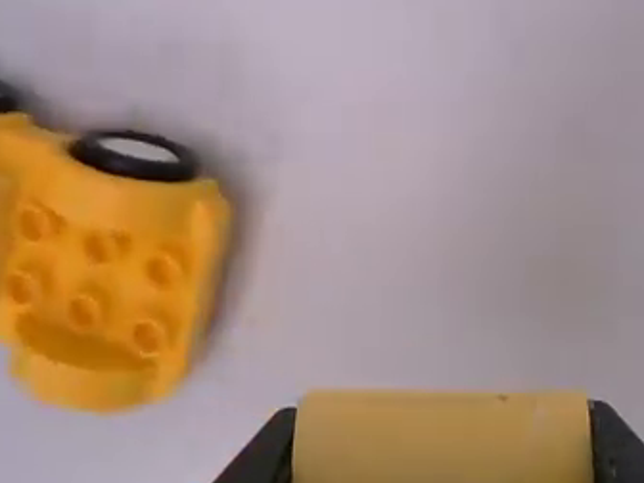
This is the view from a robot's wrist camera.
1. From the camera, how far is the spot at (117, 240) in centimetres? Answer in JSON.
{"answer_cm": 17.8}
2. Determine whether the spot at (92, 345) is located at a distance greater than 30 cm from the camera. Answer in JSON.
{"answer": false}
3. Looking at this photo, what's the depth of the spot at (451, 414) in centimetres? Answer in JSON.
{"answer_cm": 8.3}
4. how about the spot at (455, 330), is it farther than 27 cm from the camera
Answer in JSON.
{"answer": false}
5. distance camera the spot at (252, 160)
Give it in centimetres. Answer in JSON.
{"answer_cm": 18.8}
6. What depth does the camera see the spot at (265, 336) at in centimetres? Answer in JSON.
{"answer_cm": 19.9}
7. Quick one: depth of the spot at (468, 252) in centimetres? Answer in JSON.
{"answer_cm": 17.8}
